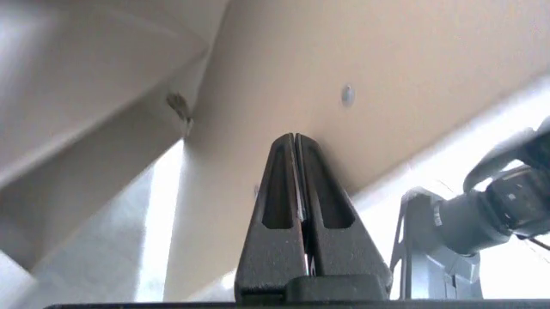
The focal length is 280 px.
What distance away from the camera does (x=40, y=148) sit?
0.287 metres

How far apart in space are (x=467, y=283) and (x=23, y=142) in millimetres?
569

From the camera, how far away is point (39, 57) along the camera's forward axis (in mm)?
343

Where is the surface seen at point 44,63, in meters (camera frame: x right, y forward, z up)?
(-0.286, 0.342, 0.118)

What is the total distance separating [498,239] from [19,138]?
0.570 metres

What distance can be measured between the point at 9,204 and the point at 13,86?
272 millimetres

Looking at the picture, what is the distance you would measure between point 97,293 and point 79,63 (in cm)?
46.7

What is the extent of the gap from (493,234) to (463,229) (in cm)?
3.3

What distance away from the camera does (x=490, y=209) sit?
36.1cm

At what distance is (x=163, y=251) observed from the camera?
2.178ft

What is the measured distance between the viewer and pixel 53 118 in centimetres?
31.1

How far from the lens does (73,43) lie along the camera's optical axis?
1.231 feet

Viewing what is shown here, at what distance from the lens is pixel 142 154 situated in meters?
0.617

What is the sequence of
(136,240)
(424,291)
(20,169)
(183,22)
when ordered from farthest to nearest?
(136,240), (183,22), (424,291), (20,169)

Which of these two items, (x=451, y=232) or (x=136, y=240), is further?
(x=136, y=240)

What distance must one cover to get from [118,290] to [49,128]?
1.433 feet

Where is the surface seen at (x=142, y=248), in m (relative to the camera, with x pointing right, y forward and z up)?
(-0.309, 0.649, -0.211)

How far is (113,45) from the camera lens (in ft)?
1.318

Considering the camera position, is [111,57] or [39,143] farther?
[111,57]

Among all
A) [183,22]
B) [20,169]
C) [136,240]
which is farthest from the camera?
[136,240]

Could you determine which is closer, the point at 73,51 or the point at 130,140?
the point at 73,51

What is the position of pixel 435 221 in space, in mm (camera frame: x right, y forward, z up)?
(233, 404, -93)

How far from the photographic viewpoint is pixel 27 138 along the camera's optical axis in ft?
0.943
